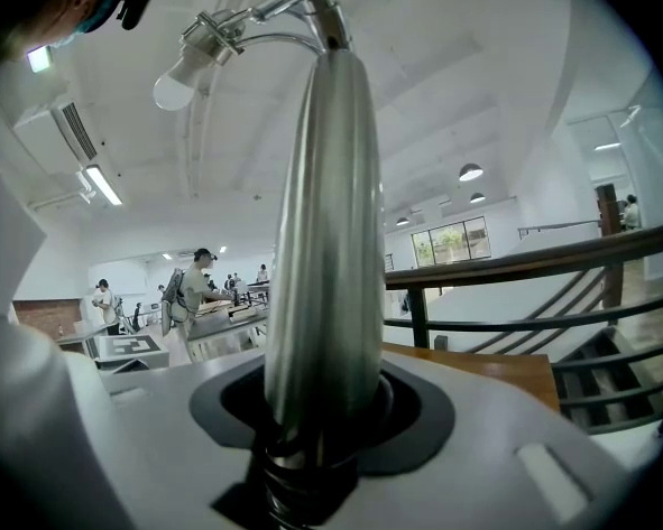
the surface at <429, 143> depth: 124.2in
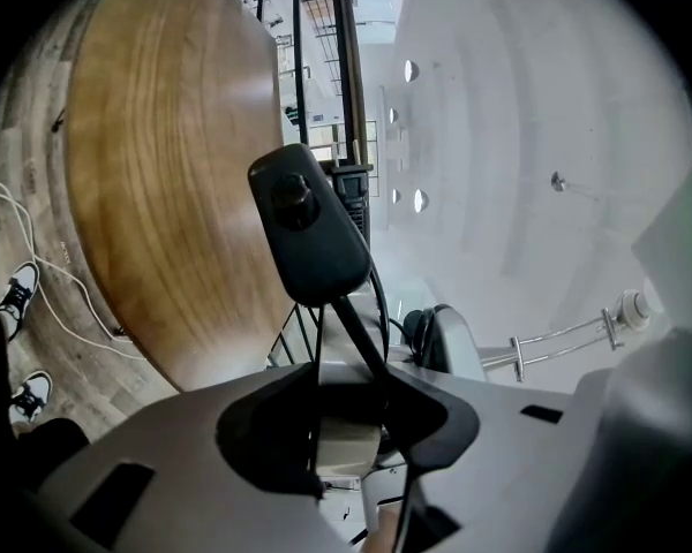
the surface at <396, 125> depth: 186.6in
